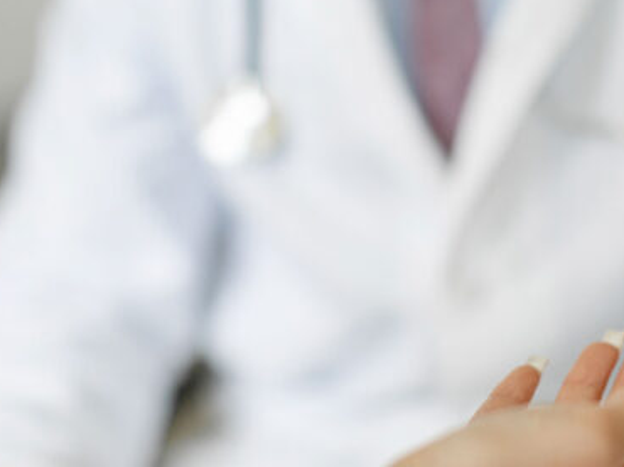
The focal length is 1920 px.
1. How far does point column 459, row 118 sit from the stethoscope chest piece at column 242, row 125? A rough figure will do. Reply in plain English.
Straight-line distance, the stethoscope chest piece at column 242, row 125 to point column 459, row 118: 110 millimeters.
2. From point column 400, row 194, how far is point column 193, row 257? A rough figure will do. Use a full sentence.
distance from point column 400, row 194 to point column 193, row 257 is roughly 146 millimeters
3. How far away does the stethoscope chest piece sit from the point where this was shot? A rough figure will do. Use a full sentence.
The camera sees the stethoscope chest piece at a depth of 970 millimeters.
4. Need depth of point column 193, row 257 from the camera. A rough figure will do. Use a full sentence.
The scene depth at point column 193, row 257 is 1058 millimeters.
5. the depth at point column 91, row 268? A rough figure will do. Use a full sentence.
The camera sees point column 91, row 268 at a depth of 1014 millimeters.
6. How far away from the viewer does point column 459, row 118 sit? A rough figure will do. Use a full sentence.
Seen from the camera, point column 459, row 118 lies at a depth of 965 millimeters.
